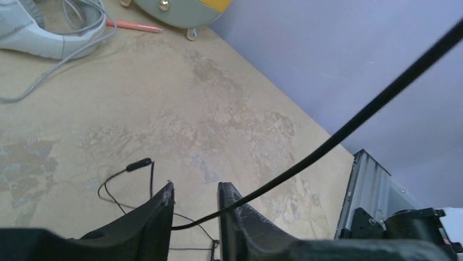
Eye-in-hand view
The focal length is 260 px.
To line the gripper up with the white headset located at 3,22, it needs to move 10.2 in to the left.
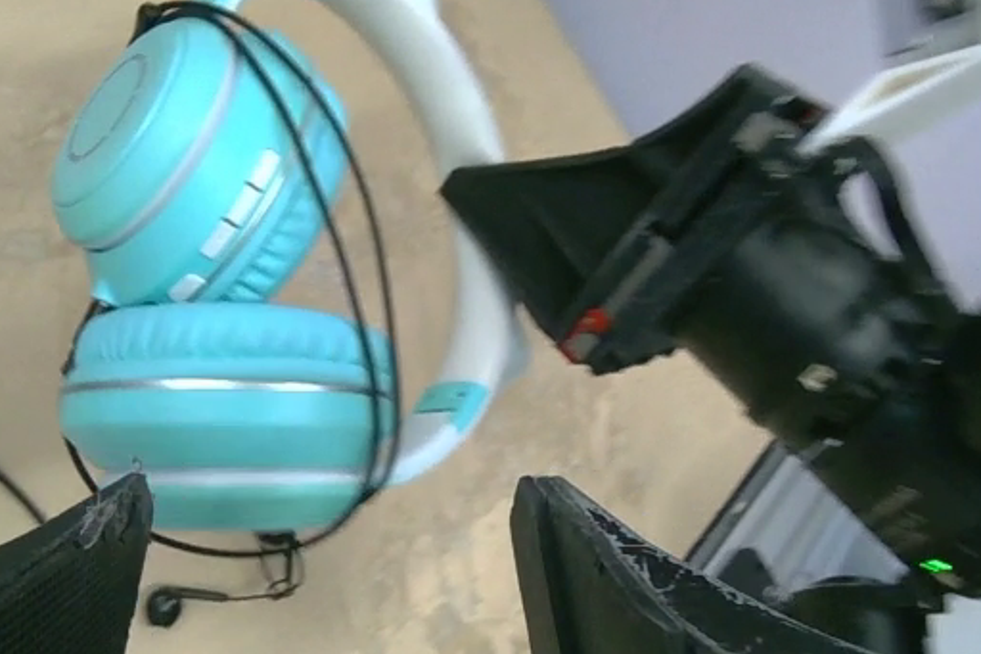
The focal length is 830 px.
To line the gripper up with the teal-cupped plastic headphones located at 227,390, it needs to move 1.2 in to the left.
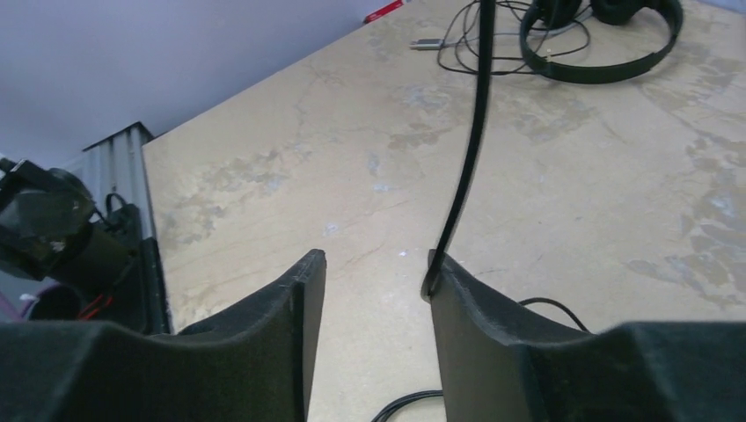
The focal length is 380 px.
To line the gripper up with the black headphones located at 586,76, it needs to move 9.0 in to the right.
